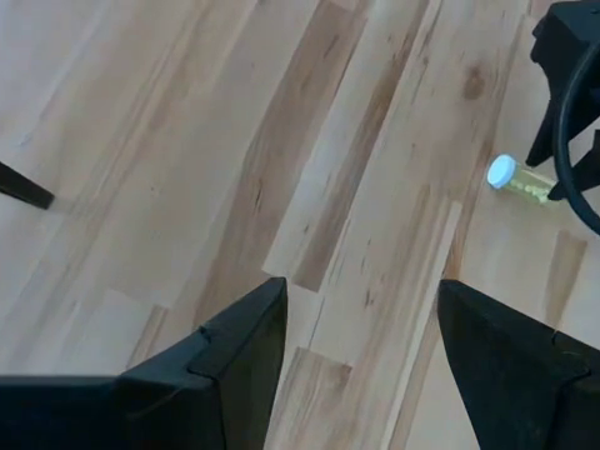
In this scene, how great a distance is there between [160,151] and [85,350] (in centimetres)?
13.9

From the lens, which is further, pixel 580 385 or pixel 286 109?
pixel 286 109

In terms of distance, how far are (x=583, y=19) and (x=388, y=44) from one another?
0.155 meters

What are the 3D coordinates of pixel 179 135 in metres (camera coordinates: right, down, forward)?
(-0.085, -0.064, 0.298)

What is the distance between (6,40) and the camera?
0.957 feet

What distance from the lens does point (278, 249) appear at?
294 millimetres

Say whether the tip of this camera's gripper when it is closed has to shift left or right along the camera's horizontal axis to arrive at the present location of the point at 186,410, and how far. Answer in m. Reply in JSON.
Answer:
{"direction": "left", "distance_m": 0.033}

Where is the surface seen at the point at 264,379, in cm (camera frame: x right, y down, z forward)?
(-0.7, 3.1, 8.2)

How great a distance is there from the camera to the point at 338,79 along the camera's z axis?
1.068 ft

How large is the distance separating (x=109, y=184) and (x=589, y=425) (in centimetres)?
29.2

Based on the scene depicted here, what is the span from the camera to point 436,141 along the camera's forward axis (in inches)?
12.97

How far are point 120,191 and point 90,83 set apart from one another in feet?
0.267

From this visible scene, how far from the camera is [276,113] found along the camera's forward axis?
0.312m

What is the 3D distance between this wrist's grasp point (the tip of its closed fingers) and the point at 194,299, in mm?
196

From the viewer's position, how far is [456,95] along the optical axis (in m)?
0.341

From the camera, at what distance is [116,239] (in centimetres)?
27.9

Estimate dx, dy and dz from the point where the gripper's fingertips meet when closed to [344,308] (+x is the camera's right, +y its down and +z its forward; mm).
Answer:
(14, 41, 186)

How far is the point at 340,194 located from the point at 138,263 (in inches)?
5.90

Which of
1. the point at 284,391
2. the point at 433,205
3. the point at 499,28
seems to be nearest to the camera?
the point at 284,391

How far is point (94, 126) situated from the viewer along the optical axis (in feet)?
0.951

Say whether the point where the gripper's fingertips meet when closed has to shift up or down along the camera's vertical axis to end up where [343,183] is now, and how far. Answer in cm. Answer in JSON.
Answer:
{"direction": "up", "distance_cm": 5.2}

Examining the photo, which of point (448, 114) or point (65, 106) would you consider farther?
point (448, 114)

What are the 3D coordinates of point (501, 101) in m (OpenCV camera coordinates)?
(0.180, -0.110, 0.347)

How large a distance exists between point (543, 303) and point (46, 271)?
368 millimetres

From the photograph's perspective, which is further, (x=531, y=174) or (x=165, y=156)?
(x=531, y=174)

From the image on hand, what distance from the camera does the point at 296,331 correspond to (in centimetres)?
28.6

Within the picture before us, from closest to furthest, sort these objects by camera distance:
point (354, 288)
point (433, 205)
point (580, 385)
point (580, 385)
point (354, 288)
point (433, 205)
